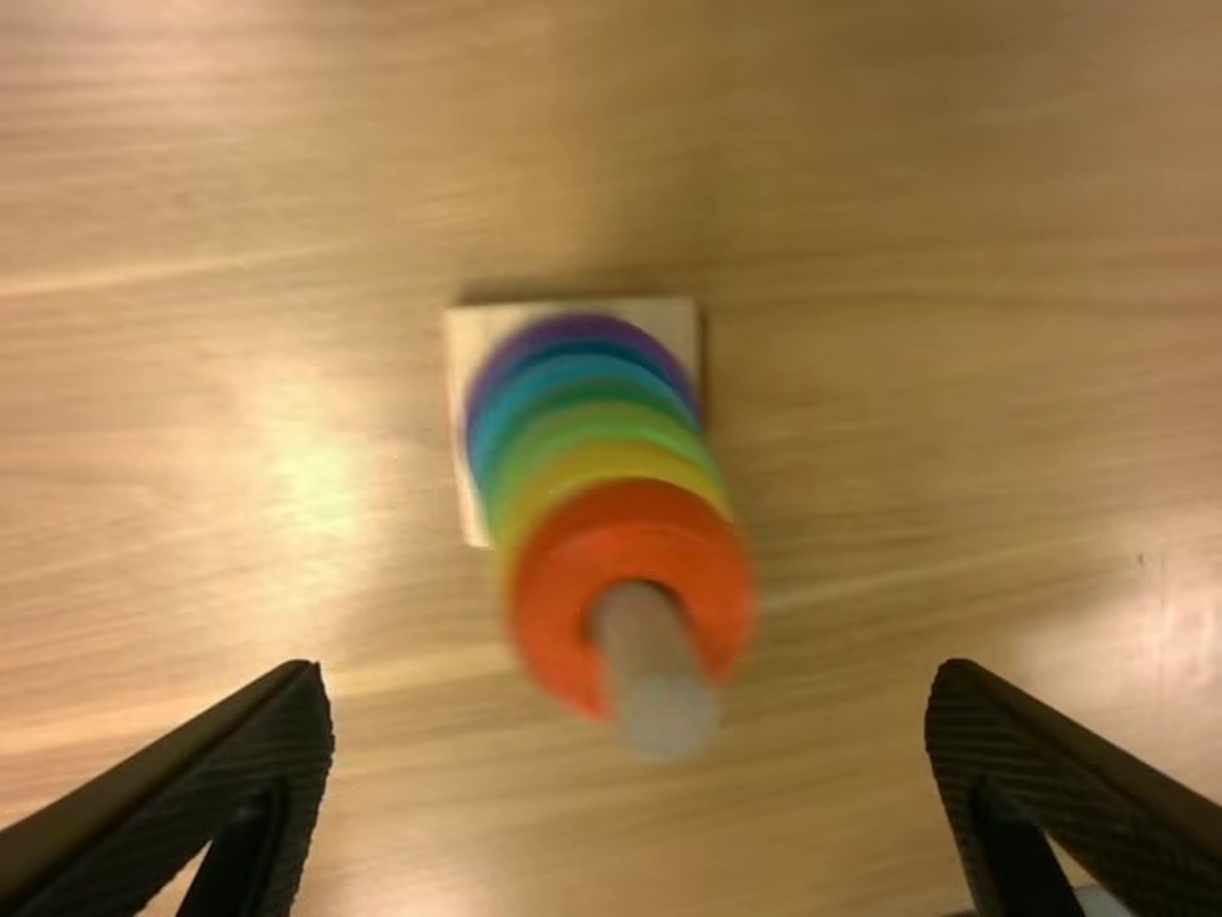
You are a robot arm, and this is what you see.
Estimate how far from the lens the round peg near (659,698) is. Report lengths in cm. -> 10 cm.
